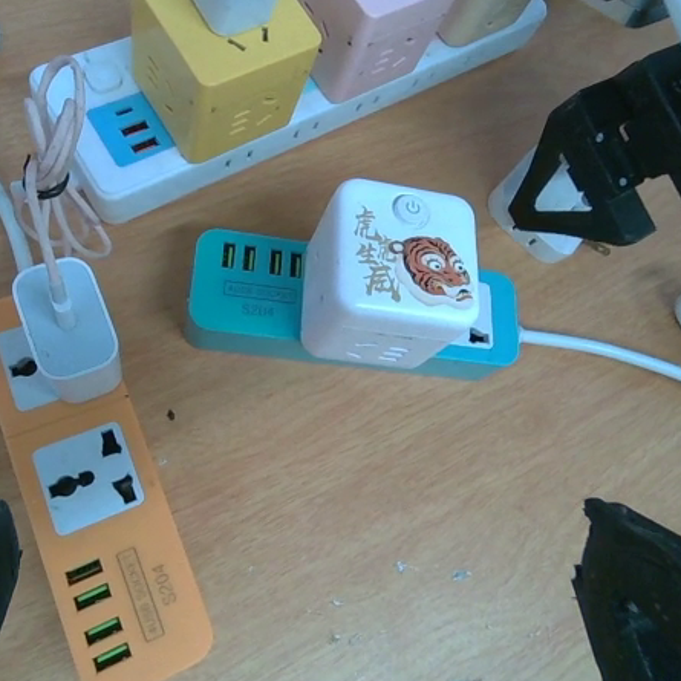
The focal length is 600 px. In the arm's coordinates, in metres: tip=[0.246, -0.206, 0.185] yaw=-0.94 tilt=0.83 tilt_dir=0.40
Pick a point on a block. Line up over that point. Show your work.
Block: at (391, 270)
Spot straight below the gripper: (195, 535)
Offset right in the image ≈ 0.056 m
Offset up in the image ≈ 0.092 m
Image right, in the arm's axes = (cos(yaw), sin(yaw)) = (cos(-0.94), sin(-0.94)) = (0.590, -0.808)
Image up, in the arm's axes = (-sin(yaw), cos(yaw)) = (0.808, 0.590)
Move = offset right × image right + offset up × image up = 0.056 × (0.590, -0.808) + 0.092 × (0.808, 0.590) = (0.107, 0.009) m
Target = tip + move = (0.246, -0.206) + (0.107, 0.009) = (0.353, -0.197) m
Distance to move = √(0.107² + 0.009²) = 0.107 m
Already lined up (within 0.02 m)? 0.107 ≥ 0.02, so no
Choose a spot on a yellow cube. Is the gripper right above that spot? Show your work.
Yellow cube: at (221, 91)
Spot straight below the gripper: (195, 535)
Offset right in the image ≈ -0.008 m, after correcting for the viewing angle (in raw pixels, the point is right of the landing spot)
Offset up in the image ≈ 0.165 m
Image right, in the arm's axes = (cos(yaw), sin(yaw)) = (cos(-0.94), sin(-0.94)) = (0.590, -0.808)
Image up, in the arm's axes = (-sin(yaw), cos(yaw)) = (0.808, 0.590)
Move = offset right × image right + offset up × image up = -0.008 × (0.590, -0.808) + 0.165 × (0.808, 0.590) = (0.129, 0.104) m
Target = tip + move = (0.246, -0.206) + (0.129, 0.104) = (0.375, -0.102) m
Distance to move = √(0.129² + 0.104²) = 0.166 m
Lined up (within 0.02 m)? 0.166 ≥ 0.02, so no
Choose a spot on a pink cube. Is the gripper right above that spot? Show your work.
Pink cube: at (377, 13)
Spot straight below the gripper: (195, 535)
Offset right in the image ≈ 0.055 m
Offset up in the image ≈ 0.213 m
Image right, in the arm's axes = (cos(yaw), sin(yaw)) = (cos(-0.94), sin(-0.94)) = (0.590, -0.808)
Image up, in the arm's axes = (-sin(yaw), cos(yaw)) = (0.808, 0.590)
Move = offset right × image right + offset up × image up = 0.055 × (0.590, -0.808) + 0.213 × (0.808, 0.590) = (0.205, 0.081) m
Target = tip + move = (0.246, -0.206) + (0.205, 0.081) = (0.451, -0.125) m
Distance to move = √(0.205² + 0.081²) = 0.220 m
Lined up (within 0.02 m)? 0.220 ≥ 0.02, so no
